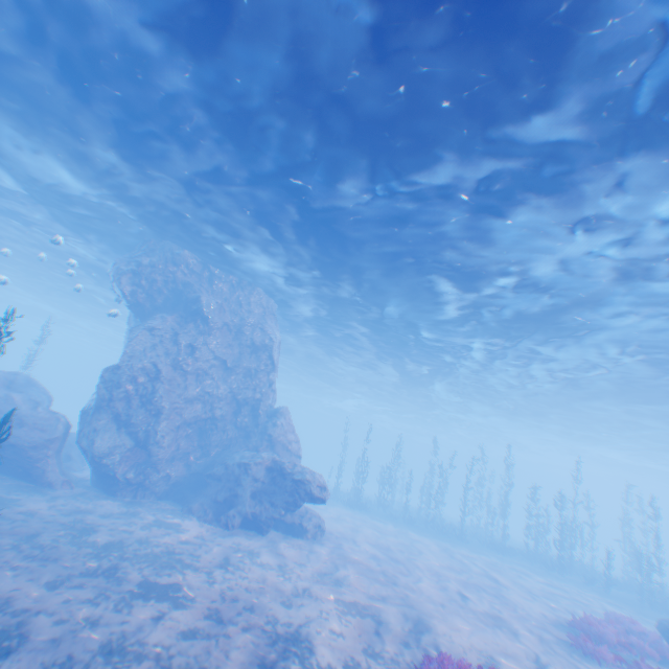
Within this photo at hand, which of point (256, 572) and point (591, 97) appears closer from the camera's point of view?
point (591, 97)

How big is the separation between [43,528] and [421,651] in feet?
35.6

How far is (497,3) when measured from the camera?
258 inches

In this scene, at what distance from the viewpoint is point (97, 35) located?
9031 millimetres

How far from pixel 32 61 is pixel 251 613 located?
1684 cm

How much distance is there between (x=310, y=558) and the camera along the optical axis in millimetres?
12961

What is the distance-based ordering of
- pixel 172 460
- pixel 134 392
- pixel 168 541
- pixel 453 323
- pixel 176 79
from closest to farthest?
pixel 176 79, pixel 168 541, pixel 134 392, pixel 172 460, pixel 453 323

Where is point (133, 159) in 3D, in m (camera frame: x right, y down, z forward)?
(-8.00, -6.96, 13.30)

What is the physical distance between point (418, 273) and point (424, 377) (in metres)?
18.2

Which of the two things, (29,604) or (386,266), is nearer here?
(29,604)

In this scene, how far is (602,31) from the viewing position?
6.56 meters

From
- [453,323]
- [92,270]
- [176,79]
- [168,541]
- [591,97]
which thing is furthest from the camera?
[92,270]

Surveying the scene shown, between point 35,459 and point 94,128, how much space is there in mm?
13098

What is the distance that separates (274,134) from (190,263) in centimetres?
1131

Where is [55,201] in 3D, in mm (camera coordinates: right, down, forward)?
(-14874, -7116, 17859)

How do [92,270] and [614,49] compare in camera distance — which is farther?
[92,270]

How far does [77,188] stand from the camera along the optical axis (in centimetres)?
1622

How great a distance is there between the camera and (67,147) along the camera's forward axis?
13625mm

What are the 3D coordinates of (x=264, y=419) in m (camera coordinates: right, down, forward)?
(-4.16, 5.09, 20.00)

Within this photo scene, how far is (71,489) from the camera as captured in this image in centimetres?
1377

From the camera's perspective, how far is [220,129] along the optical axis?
10.9m

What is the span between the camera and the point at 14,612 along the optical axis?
6109 millimetres

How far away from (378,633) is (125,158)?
18.1 metres
